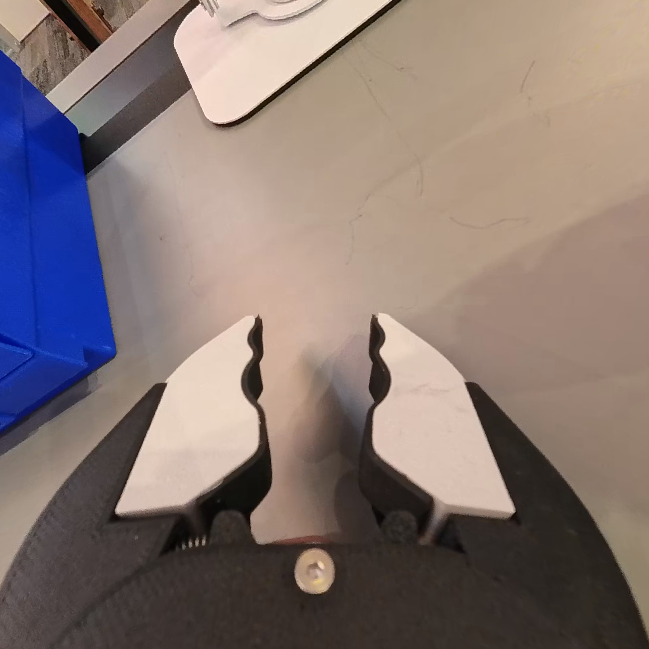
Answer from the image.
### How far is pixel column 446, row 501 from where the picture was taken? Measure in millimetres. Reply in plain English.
The camera is separated from pixel column 446, row 501 by 60 millimetres.

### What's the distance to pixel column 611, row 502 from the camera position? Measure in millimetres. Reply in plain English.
Pixel column 611, row 502 appears at a camera distance of 105 millimetres.

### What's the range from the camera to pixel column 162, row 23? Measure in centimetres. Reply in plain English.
In this image, the depth of pixel column 162, row 23 is roughly 33.0 centimetres.

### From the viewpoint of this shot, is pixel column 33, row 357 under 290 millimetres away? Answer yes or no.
yes

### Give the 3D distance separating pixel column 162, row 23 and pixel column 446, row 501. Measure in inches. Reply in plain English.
The distance separating pixel column 162, row 23 and pixel column 446, row 501 is roughly 18.1 inches.

